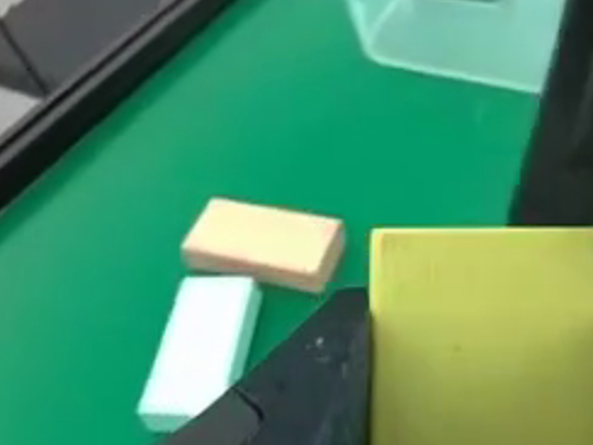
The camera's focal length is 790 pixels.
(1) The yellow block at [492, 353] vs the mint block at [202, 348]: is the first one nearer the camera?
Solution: Yes
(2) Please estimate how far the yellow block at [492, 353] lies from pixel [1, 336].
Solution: 29.2 centimetres
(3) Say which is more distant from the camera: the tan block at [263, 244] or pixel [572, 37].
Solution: The tan block at [263, 244]
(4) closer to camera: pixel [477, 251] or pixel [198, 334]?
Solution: Pixel [477, 251]
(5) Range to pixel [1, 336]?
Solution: 34.7 centimetres
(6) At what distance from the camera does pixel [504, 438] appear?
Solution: 9.4 centimetres
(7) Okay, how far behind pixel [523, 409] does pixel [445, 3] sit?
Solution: 27.1 centimetres
